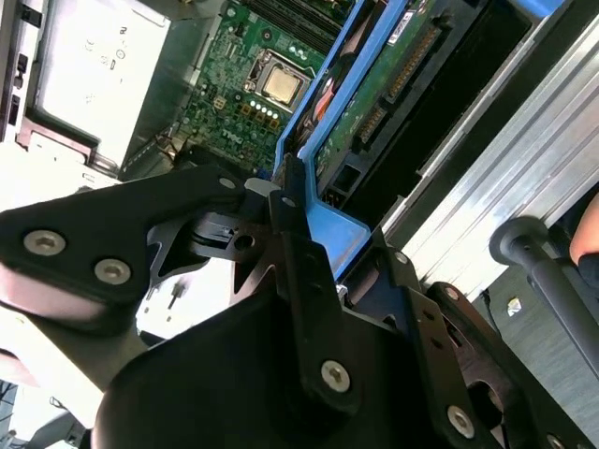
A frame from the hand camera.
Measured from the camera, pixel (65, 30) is 270 millimetres away.
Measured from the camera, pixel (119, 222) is 78 millimetres away.
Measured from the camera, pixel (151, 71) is 285 millimetres away.
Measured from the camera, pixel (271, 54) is 403 millimetres away.
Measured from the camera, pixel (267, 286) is 90 millimetres away.
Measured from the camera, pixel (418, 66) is 116 millimetres away.
